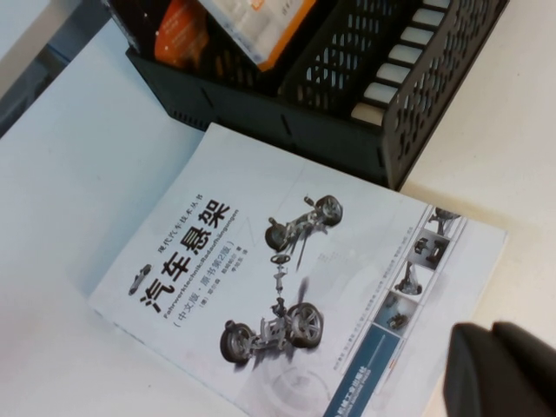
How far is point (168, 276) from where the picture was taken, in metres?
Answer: 0.416 m
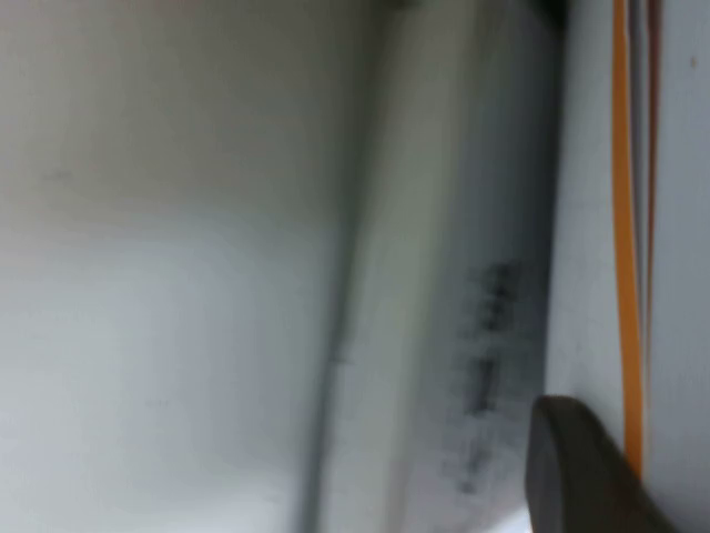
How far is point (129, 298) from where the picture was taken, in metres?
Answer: 0.119 m
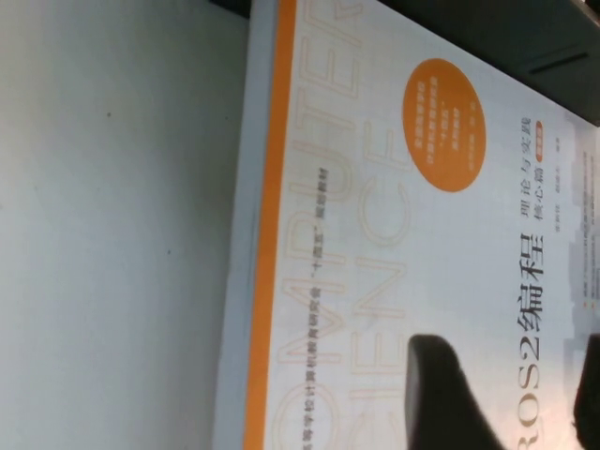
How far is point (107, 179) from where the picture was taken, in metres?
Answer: 0.179 m
